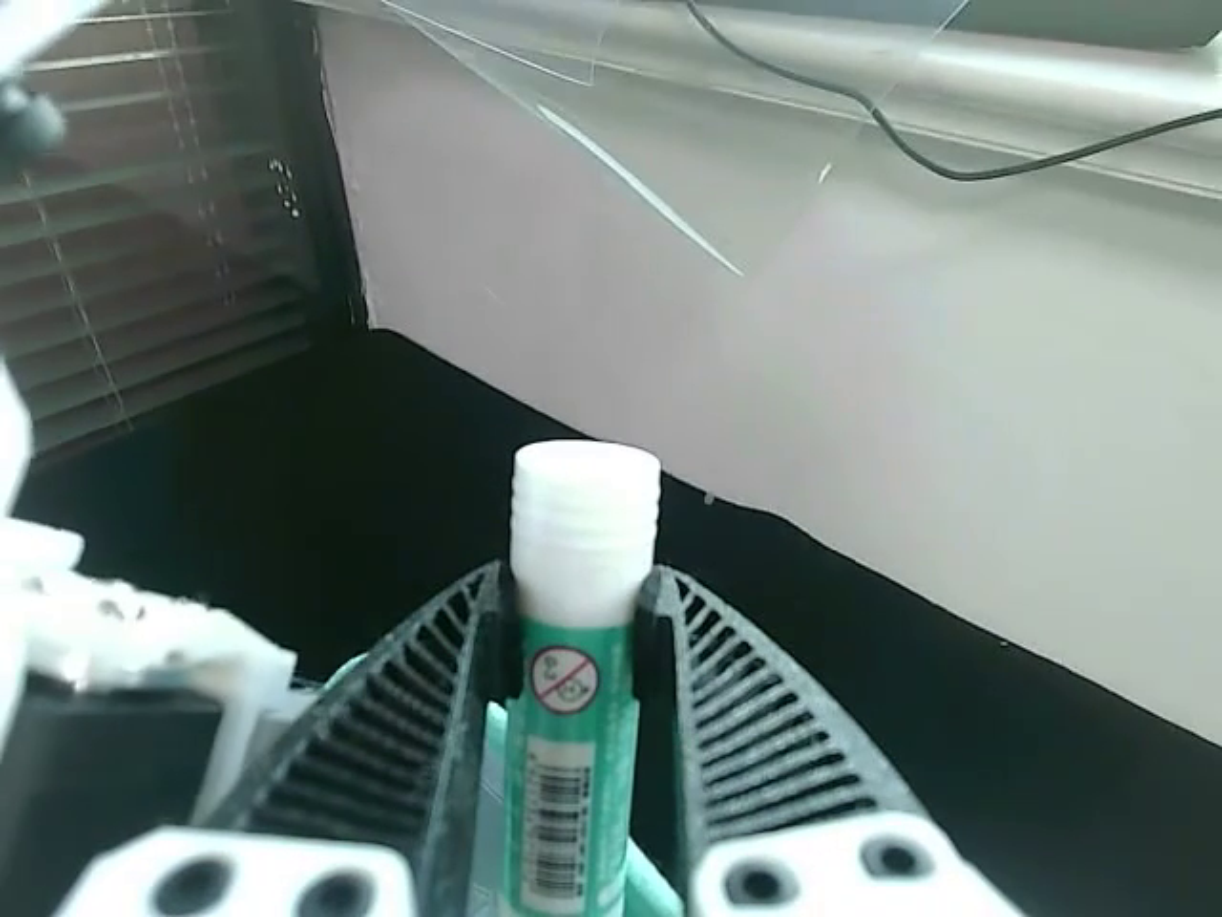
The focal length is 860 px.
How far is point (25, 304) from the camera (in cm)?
53.5
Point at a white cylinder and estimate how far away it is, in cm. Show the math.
Position in the image: (583, 516)
Edges: (575, 625), (590, 442)
Apparent size = √((590 − 575)² + (625 − 442)²) = 184 px
Real size ≈ 2.8 cm
Depth = focal length × real size ÷ apparent size = 860 × 2.8 ÷ 184 = 13.1 cm
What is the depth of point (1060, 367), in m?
0.359
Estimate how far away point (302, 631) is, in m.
0.454
